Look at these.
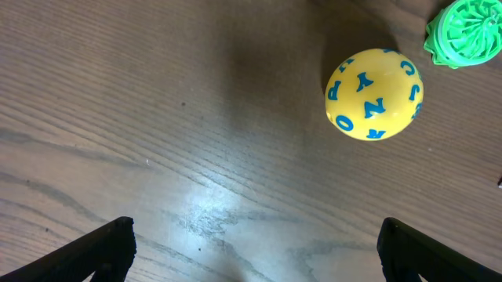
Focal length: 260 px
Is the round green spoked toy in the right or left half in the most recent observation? Right
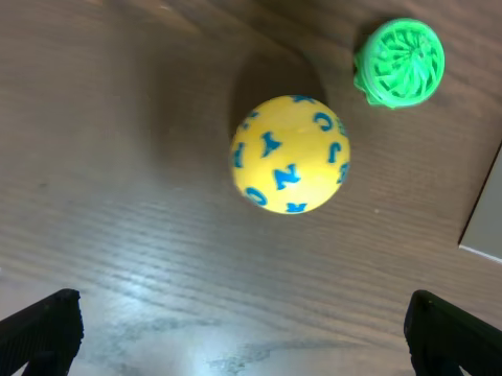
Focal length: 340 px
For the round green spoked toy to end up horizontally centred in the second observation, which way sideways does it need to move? Left
